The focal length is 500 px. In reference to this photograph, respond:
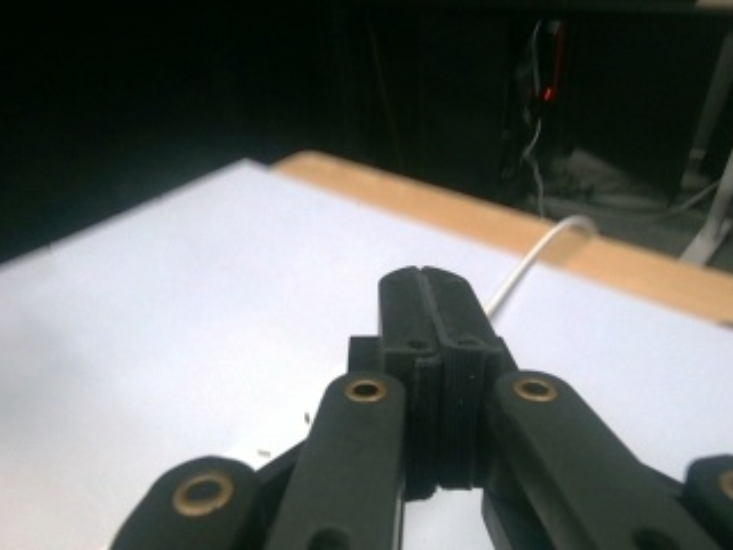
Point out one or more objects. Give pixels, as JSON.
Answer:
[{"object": "cord", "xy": [530, 262]}]

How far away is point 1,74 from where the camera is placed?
28.95 inches

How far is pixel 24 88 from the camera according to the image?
76.3 centimetres

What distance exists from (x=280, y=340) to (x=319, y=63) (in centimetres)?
112.4

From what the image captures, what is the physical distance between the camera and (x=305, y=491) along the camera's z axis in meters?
0.054

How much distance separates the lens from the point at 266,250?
47.1 cm

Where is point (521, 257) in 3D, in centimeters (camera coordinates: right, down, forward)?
(13.4, -1.5, 43.2)

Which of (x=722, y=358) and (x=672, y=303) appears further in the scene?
(x=672, y=303)

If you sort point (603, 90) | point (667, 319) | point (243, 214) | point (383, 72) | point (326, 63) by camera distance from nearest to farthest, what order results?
point (667, 319)
point (243, 214)
point (326, 63)
point (383, 72)
point (603, 90)

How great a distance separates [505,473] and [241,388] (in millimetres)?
283

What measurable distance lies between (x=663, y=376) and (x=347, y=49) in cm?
129.4

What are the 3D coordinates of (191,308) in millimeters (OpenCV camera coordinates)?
(-143, 27, 405)

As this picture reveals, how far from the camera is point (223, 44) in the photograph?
1.060 meters

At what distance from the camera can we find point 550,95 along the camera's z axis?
204.5 centimetres

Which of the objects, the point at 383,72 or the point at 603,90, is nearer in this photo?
the point at 383,72

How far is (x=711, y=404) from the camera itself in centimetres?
29.3

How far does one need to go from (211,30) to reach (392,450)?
1148 mm

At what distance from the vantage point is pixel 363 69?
1462mm
